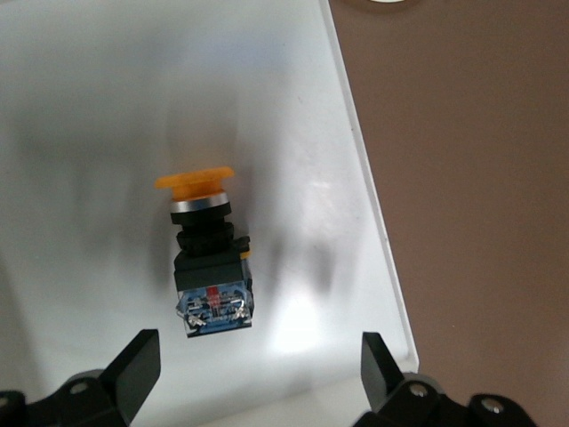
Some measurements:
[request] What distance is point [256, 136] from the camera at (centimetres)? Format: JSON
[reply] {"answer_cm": 19.2}
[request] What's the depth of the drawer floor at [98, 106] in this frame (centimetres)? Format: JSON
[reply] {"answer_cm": 18.5}
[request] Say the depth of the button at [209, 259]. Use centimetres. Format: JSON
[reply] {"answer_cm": 17.2}
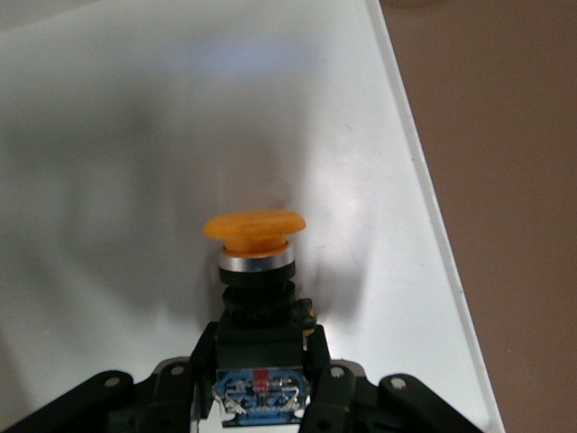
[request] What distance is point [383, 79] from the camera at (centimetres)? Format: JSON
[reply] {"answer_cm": 15.6}
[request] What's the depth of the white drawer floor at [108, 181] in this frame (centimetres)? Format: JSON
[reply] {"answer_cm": 15.7}
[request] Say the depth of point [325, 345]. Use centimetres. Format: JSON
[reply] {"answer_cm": 13.7}
